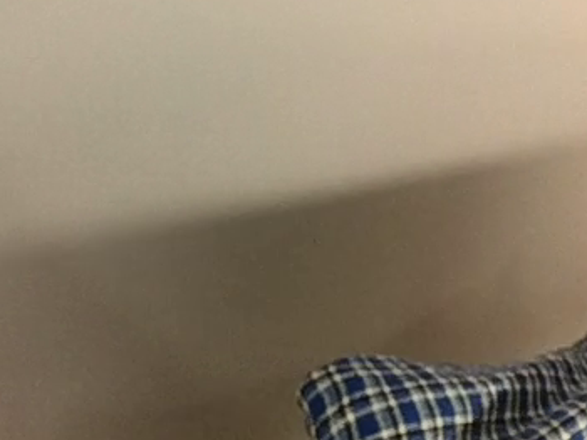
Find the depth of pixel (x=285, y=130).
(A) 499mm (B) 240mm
A

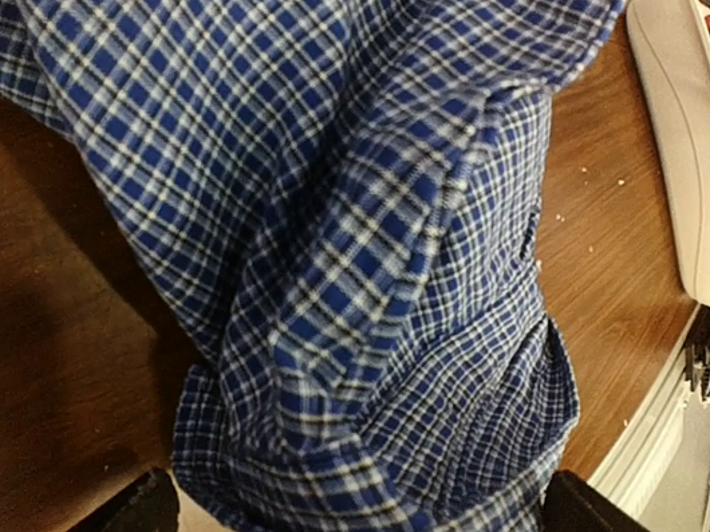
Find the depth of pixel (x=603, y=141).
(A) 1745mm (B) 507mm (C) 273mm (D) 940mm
C

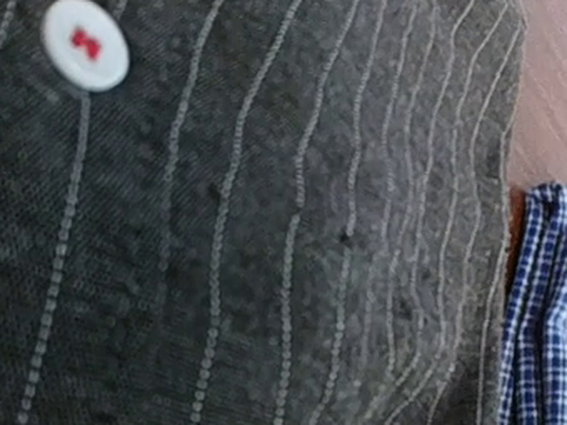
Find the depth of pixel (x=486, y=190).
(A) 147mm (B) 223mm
A

